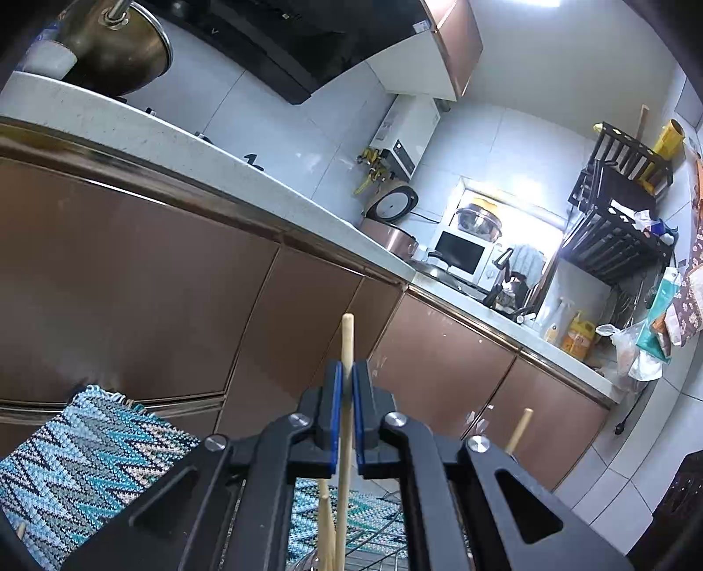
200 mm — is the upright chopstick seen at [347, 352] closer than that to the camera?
yes

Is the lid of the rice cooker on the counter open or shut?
The lid of the rice cooker is open.

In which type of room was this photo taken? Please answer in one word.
Kitchen

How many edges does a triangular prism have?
Nine edges

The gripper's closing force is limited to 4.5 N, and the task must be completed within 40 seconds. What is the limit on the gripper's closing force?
4.5 N

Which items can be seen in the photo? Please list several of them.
Wooden sticks, cabinets, a microwave, a black rack, a zigzag-patterned textile

